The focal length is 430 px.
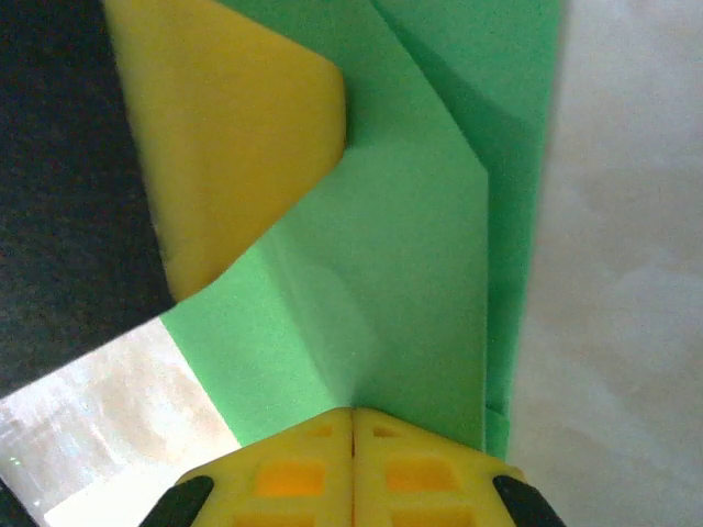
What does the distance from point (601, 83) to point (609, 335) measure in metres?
0.03

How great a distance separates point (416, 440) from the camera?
74mm

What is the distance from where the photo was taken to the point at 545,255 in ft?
0.20

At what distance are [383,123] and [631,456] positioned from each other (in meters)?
0.06

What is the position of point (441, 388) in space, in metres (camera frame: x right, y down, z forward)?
(0.016, 0.022, 0.078)

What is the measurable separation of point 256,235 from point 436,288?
3.2cm

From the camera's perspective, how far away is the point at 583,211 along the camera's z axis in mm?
58

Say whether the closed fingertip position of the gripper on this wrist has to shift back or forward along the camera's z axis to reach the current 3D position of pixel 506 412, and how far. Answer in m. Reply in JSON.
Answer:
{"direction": "back", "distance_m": 0.020}

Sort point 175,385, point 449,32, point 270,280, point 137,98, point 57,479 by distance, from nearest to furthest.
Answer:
point 137,98
point 449,32
point 270,280
point 175,385
point 57,479

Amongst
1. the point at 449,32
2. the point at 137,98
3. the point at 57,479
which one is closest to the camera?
the point at 137,98

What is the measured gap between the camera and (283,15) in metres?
0.07

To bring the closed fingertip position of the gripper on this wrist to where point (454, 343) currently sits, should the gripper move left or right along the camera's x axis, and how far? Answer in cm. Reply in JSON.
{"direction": "right", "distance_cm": 1.7}

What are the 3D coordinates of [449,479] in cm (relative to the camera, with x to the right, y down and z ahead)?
(1.5, 3.3, 6.6)

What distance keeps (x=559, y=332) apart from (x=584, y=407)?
0.01 metres

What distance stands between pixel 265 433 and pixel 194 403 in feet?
0.11

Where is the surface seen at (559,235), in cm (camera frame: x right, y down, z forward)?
(2.9, -0.5, 6.1)

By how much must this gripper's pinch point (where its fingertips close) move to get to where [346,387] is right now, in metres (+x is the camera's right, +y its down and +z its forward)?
(-0.002, -0.010, -0.002)

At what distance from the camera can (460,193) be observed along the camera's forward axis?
0.216ft

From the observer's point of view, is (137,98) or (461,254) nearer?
(137,98)

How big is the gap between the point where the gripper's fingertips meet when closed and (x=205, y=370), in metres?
0.05

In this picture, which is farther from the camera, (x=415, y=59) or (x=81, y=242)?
(x=415, y=59)

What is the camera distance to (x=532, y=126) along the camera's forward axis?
58 mm

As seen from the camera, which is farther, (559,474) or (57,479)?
(57,479)

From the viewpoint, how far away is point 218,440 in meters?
0.13

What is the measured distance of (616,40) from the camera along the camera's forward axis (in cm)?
5.1

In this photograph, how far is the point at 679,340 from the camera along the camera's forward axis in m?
0.06

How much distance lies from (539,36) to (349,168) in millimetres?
34
